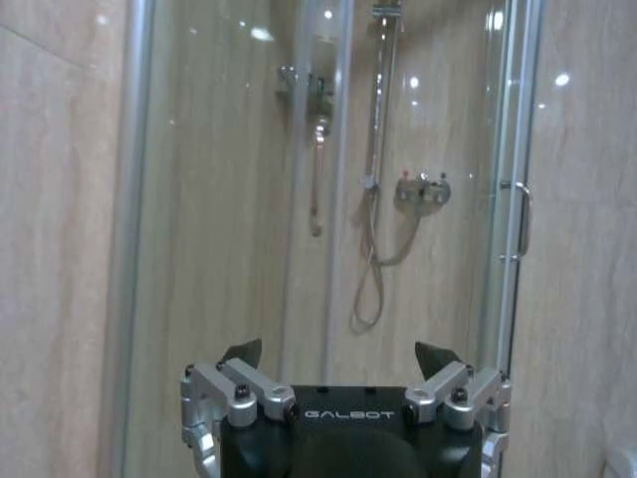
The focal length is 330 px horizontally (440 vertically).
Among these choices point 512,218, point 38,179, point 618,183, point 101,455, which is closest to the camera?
point 38,179

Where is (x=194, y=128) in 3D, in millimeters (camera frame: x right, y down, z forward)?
(-261, -170, 666)

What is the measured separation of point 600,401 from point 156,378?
4.523 ft

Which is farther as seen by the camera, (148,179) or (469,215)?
(469,215)

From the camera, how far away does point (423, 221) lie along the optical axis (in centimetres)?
126.9

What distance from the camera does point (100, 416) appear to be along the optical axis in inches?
26.07

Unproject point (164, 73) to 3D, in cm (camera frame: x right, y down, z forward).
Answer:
(-34.0, -26.9, 70.2)

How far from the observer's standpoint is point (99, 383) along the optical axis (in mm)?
653

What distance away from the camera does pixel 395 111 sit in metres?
1.310

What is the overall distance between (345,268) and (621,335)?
95.2 centimetres

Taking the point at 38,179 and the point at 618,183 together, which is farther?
the point at 618,183

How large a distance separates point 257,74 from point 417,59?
0.637 meters

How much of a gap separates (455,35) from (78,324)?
1360 millimetres

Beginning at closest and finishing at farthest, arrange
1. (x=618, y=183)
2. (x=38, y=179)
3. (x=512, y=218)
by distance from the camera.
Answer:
(x=38, y=179)
(x=512, y=218)
(x=618, y=183)

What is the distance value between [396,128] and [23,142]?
112.8 centimetres

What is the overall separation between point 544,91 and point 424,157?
0.438m

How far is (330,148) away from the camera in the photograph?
576mm

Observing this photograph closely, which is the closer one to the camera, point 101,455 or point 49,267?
point 49,267

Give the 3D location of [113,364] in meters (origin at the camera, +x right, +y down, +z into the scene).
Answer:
(-0.437, 0.197, 0.680)

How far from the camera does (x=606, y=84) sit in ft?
3.659

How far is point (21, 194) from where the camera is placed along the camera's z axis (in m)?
0.500

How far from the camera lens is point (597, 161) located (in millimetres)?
1120

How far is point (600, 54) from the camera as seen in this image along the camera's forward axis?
112.0cm
